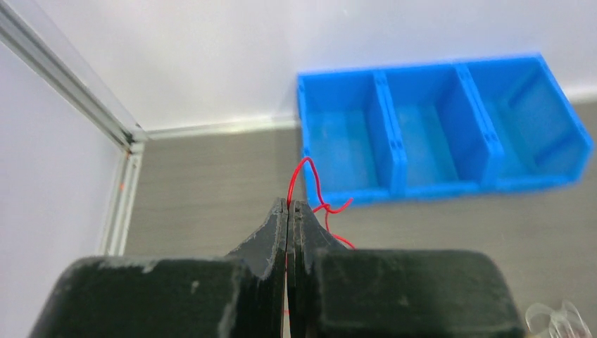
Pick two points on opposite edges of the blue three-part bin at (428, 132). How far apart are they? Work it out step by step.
Physical span ≈ 24.6 cm
Edge pixels: (440, 64), (450, 196)
Span in the image = √((450 - 440)² + (196 - 64)²) = 132 px
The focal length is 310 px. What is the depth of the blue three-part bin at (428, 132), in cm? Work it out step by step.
Depth = focal length × physical span / span in the image = 310 × 24.6 / 132 = 57.8 cm
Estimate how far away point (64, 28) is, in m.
0.46
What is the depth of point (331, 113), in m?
0.66
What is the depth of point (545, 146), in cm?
54.9
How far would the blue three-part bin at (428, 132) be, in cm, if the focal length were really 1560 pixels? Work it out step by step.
Depth = focal length × physical span / span in the image = 1560 × 24.6 / 132 = 290.7 cm
